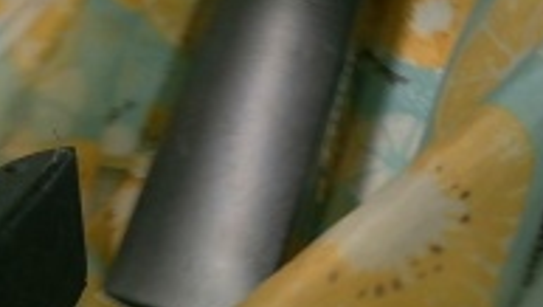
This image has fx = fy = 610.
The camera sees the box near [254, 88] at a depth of 19.2 cm.
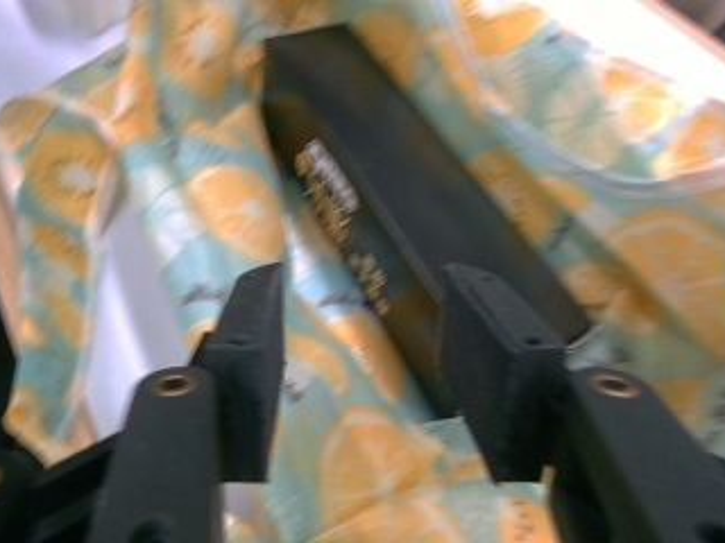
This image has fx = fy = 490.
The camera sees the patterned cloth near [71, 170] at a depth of 20.9 cm.
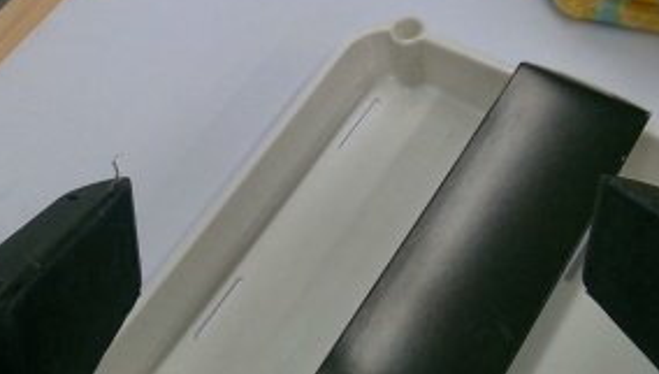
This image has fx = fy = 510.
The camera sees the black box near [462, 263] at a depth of 17.3 cm.
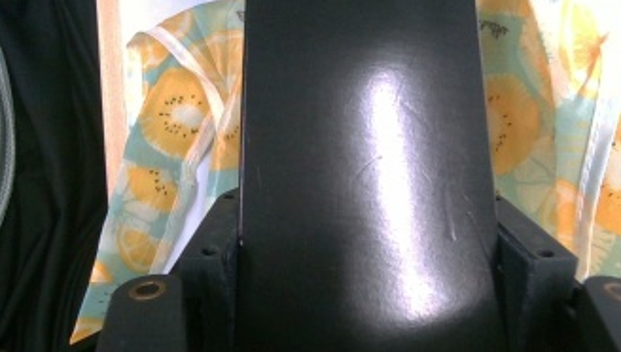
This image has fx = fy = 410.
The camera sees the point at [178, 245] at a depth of 21.3 cm.
